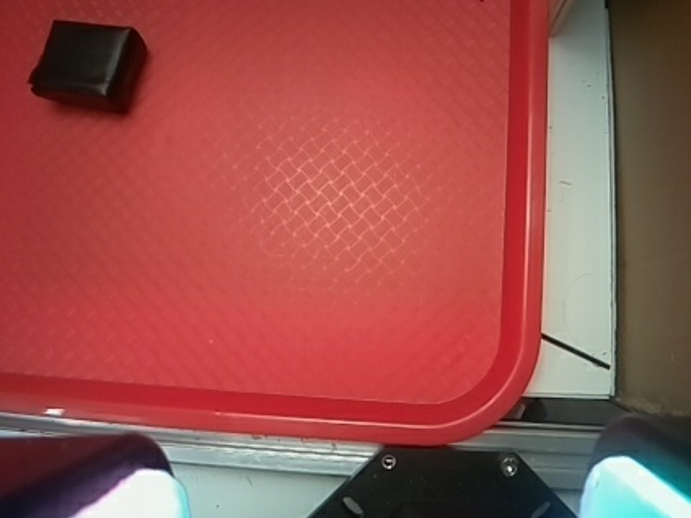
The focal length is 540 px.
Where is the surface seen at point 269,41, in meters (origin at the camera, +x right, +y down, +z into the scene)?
(-0.047, -0.134, 0.332)

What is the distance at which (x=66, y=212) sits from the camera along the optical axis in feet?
1.06

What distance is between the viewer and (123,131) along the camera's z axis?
329mm

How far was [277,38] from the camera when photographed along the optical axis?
332 mm

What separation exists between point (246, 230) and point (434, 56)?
155mm

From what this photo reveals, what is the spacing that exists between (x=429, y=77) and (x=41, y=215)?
0.817 feet

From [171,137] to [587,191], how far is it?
0.25 meters

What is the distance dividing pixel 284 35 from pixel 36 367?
248mm

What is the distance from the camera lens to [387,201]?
1.040 feet

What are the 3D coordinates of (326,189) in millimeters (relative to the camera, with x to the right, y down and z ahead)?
(-11, -41, 319)

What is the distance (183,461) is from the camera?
30.9cm

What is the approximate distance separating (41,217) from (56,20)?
129mm

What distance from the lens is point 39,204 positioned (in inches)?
12.80

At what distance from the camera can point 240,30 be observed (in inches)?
13.14

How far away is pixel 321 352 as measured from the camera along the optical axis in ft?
1.01

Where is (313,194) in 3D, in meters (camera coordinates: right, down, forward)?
(-0.019, -0.038, 0.319)

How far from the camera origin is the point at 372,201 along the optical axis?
31.7 centimetres

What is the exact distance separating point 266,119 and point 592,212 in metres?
0.20
